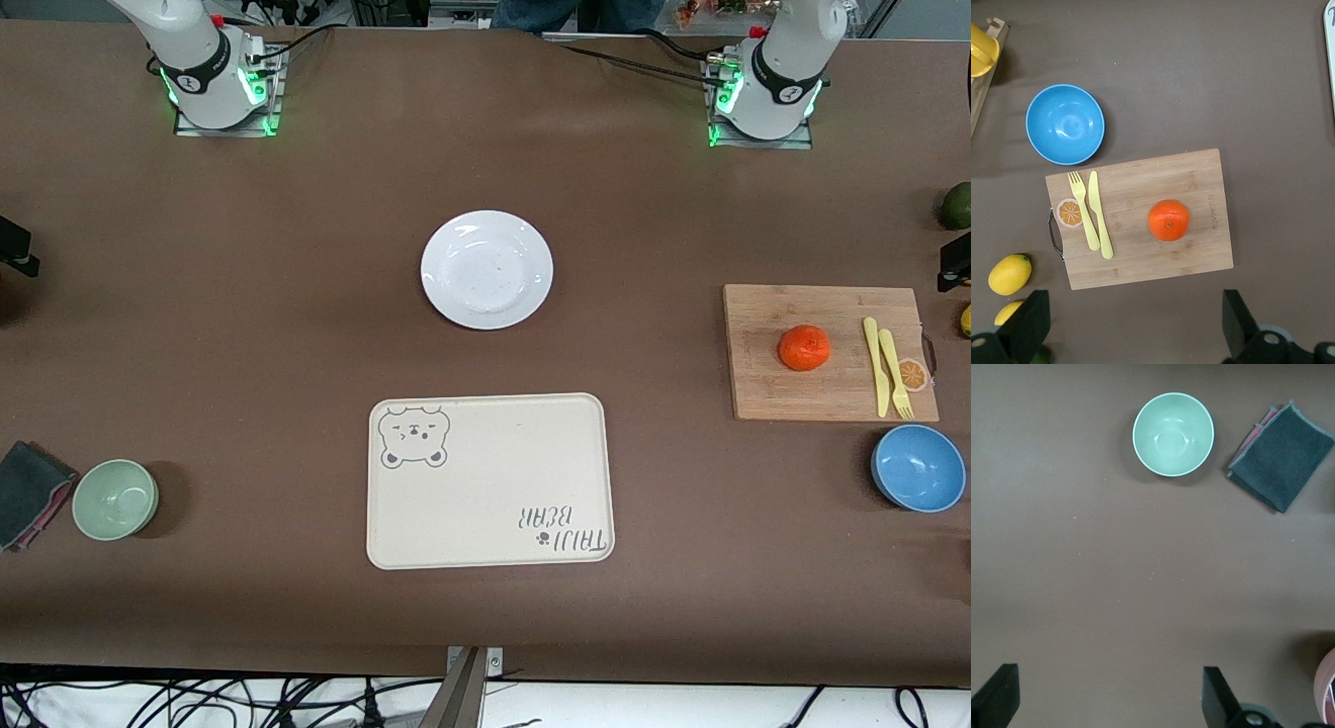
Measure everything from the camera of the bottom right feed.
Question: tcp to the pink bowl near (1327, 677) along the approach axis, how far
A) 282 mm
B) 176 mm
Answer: A

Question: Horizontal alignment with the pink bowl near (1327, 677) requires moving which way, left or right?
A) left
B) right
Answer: B

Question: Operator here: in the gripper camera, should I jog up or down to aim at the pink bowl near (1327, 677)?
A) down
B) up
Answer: A

